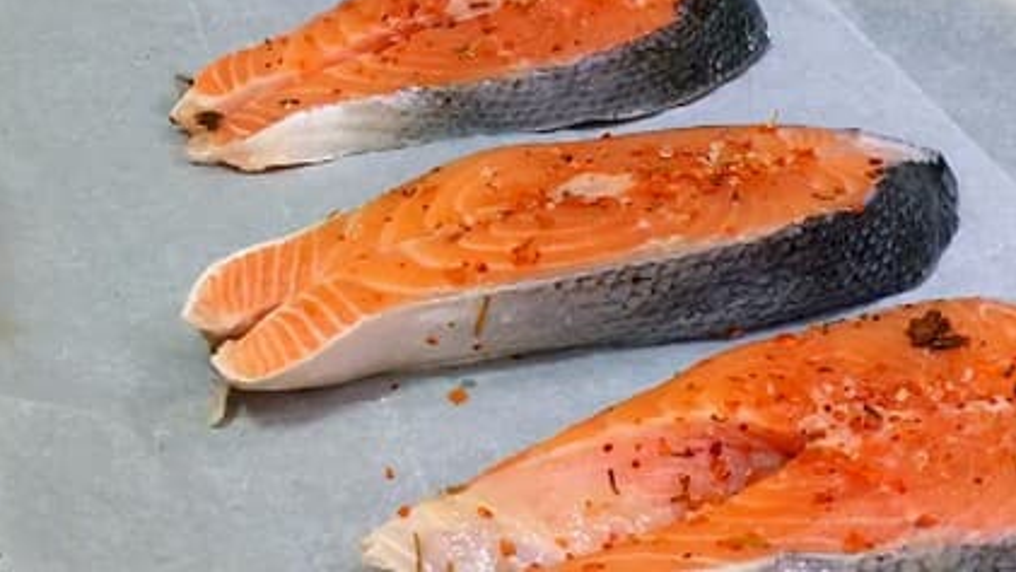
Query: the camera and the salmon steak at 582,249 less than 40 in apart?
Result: Yes.
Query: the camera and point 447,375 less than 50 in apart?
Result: Yes.
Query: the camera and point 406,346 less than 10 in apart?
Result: No.
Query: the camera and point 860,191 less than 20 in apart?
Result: No.
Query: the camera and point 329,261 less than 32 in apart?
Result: Yes.
